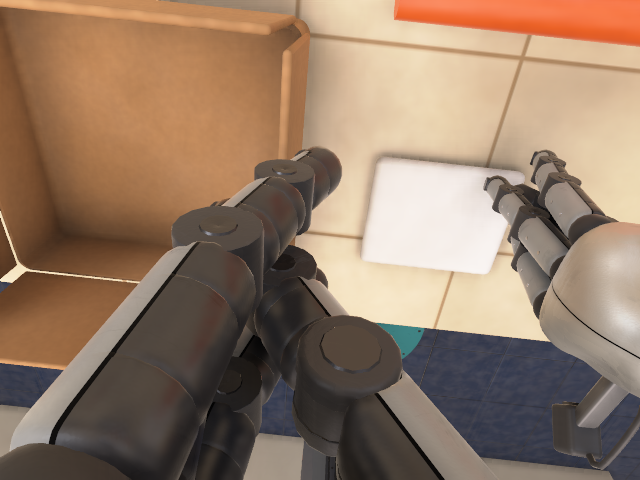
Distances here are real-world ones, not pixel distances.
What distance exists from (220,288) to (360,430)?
0.034 m

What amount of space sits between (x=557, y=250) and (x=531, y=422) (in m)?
1.949

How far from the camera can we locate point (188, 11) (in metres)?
0.169

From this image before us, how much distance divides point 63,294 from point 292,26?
258 mm

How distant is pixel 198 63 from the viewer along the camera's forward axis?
0.972 feet

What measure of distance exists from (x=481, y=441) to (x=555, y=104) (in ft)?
6.471

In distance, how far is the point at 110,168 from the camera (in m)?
0.343

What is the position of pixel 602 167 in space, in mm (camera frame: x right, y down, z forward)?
(225, -58, 322)

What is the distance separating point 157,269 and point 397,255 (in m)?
0.310

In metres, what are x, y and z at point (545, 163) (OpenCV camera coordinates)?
(0.142, -0.048, 0.255)

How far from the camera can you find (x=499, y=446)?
6.195 feet

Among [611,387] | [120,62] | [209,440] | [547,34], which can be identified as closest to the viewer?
[209,440]

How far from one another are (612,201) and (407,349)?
996 mm

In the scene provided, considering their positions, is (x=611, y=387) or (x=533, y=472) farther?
(x=533, y=472)

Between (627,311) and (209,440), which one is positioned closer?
(209,440)

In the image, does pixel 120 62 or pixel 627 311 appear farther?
pixel 120 62

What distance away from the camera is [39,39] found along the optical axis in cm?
29.4

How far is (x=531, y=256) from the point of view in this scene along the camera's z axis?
0.800 feet

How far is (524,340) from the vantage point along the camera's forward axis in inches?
60.76

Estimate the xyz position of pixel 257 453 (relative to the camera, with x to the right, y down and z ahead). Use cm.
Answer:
(-28.6, 97.8, 185.1)

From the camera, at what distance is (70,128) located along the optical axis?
1.073 ft

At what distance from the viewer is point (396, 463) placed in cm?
6.4

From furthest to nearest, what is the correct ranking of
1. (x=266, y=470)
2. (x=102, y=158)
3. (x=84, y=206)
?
1. (x=266, y=470)
2. (x=84, y=206)
3. (x=102, y=158)
